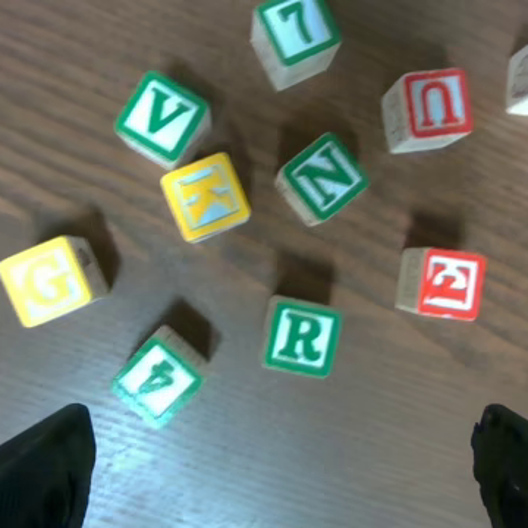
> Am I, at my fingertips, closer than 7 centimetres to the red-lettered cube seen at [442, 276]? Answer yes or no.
no
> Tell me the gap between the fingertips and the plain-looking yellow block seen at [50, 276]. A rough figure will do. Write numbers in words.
fourteen centimetres
